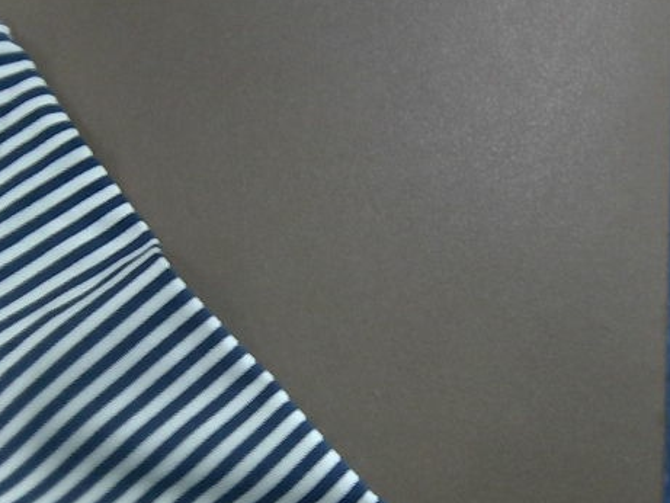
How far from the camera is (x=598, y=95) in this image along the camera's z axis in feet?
0.582

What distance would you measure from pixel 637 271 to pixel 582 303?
17mm

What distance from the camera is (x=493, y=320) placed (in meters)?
0.168

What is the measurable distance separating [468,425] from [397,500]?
0.97 inches

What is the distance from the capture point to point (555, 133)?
0.578 ft

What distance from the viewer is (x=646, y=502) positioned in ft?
0.516

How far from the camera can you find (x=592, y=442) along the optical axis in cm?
16.1

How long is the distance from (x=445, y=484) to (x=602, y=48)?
0.402ft

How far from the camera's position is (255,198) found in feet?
0.581

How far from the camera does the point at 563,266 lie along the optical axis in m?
0.169

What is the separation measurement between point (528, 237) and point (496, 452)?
0.054 metres

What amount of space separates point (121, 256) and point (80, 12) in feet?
0.236

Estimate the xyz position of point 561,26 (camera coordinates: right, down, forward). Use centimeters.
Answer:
(6.3, -6.2, 18.2)

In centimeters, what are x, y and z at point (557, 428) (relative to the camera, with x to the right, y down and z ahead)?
(5.4, 4.3, 16.2)

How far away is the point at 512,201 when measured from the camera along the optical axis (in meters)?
0.173

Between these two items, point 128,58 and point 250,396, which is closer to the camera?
point 250,396

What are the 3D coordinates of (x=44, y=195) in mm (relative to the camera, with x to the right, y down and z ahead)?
(-73, -14, 174)

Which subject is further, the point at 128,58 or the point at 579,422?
the point at 128,58

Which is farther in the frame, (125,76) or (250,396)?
(125,76)

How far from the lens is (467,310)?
0.168 meters
